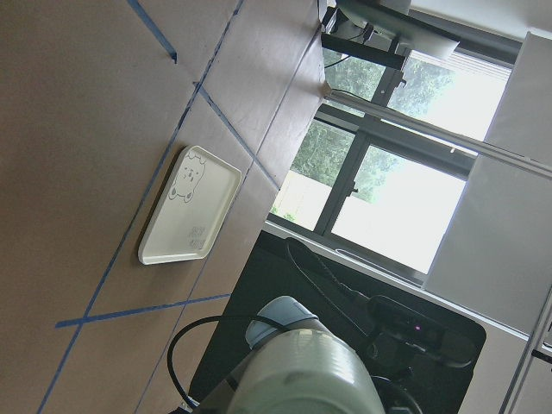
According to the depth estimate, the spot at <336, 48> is 47.7 inches from the camera.
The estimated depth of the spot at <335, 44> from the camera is 47.6 inches.
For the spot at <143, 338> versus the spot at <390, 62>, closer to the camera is the spot at <143, 338>.
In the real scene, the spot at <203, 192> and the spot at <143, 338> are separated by 12.9 inches, point to point.
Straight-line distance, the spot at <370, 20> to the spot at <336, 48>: 7.3 inches.
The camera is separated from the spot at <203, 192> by 31.9 inches.
